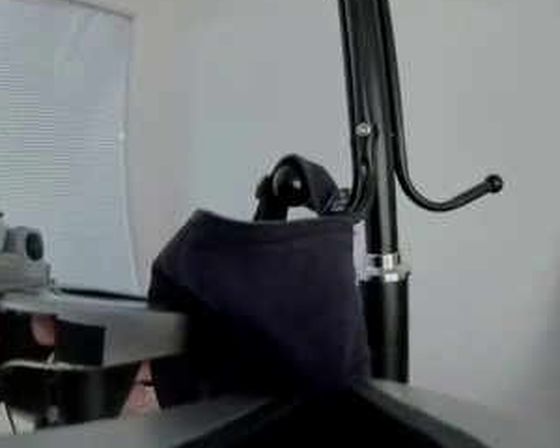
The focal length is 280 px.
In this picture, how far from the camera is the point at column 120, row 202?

Along the camera's viewing axis, the point at column 120, row 202 is 1.57 metres out.

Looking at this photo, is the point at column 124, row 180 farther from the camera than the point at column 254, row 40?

yes

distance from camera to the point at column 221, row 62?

The point at column 221, row 62 sits 1.36 metres from the camera.

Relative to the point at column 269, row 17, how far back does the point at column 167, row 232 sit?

The additional distance from the camera to the point at column 167, row 232, beyond the point at column 269, row 17, is 0.56 metres.

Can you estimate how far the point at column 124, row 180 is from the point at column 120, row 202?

The estimated distance from the point at column 124, row 180 to the point at column 120, row 202 is 0.13 metres.

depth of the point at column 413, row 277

Relative to the camera, the point at column 413, row 277 sits at a depth of 0.81 metres.

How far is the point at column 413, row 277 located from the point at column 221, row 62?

The distance from the point at column 413, row 277 to the point at column 221, row 62 is 1.35 metres.

